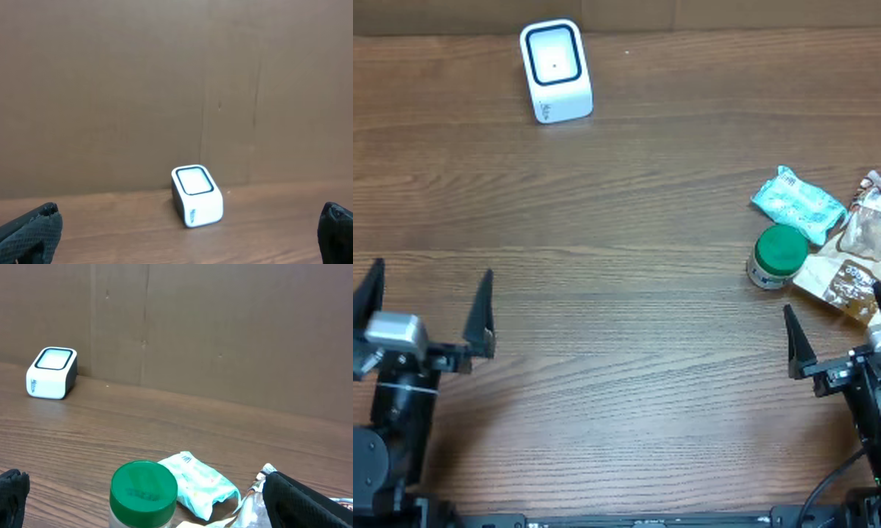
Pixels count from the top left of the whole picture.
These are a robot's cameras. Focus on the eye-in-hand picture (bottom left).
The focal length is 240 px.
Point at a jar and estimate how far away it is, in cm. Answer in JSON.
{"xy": [144, 493], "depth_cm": 21.8}
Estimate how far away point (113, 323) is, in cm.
60.8
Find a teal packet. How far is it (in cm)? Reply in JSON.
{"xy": [200, 482], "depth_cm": 32.0}
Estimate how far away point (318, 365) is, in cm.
53.0
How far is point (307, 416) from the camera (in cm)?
57.6
